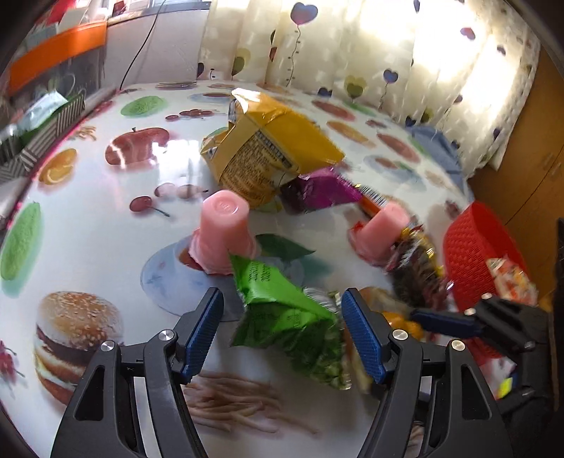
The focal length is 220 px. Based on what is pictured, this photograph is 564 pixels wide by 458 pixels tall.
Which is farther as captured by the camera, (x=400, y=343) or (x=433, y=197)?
(x=433, y=197)

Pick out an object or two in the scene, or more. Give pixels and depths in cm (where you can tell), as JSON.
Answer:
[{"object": "crinkled green foil snack bag", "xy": [287, 317], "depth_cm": 8.9}, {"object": "table", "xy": [88, 218]}]

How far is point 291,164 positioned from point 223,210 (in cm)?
5.2

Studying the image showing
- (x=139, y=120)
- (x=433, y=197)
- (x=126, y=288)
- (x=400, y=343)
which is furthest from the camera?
(x=433, y=197)

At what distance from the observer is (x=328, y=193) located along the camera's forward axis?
17.7 cm

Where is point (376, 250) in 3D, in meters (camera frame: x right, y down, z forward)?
(0.079, 0.011, 0.165)

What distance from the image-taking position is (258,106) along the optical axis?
128 millimetres

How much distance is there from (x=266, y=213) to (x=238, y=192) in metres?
0.031

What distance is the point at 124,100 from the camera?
26.5 centimetres

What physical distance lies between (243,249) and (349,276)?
0.083 meters

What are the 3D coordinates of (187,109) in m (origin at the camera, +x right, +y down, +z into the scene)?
(-0.142, -0.195, 0.268)

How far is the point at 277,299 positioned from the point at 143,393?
98 mm

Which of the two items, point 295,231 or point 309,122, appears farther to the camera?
point 295,231

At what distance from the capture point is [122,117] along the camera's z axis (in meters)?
0.226

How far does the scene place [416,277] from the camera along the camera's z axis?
0.139m

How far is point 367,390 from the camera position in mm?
106

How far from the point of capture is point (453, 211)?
277mm

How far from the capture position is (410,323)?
0.123 meters
